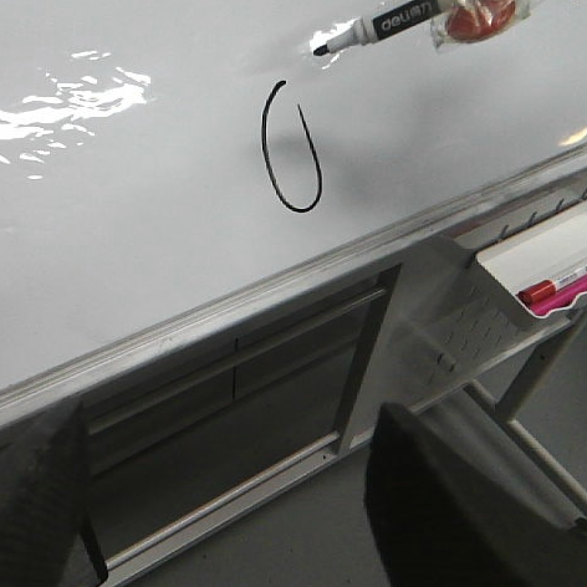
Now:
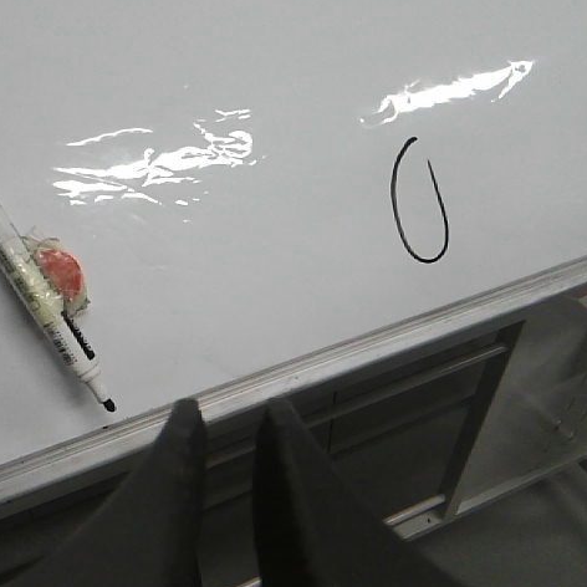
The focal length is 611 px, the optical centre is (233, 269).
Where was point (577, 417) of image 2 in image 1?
[457, 348]
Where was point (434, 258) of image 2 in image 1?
[308, 207]
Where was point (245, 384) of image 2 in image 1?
[116, 350]
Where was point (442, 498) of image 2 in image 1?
[335, 435]
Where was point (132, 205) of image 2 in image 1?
out of view
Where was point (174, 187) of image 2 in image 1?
[18, 139]
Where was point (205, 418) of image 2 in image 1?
[73, 389]
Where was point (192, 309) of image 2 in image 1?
[49, 274]
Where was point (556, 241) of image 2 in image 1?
[427, 185]
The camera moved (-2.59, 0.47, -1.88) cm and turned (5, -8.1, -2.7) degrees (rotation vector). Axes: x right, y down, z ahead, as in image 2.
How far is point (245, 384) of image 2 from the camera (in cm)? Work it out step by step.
Match in image 1: (116, 350)
Lens distortion: small
Corrected for the turn = (116, 350) rotated by (-5, 8.1, 2.7) degrees = (198, 400)
Shift in x = 198 - 245 = -47 px
Pixels from centre = 198 - 233 = -35 px
Depth = (focal length · move right - pixels from centre · move ahead) / shift = (611 · (-2.59) - (-35) · (-1.88)) / (-47) = (-1582.49 - 65.8) / (-47) = -1648.29 / (-47) = 35.1 cm
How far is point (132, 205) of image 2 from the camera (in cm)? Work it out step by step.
Match in image 1: out of view, so can't triangulate
Estimated depth ≈ 32.4 cm
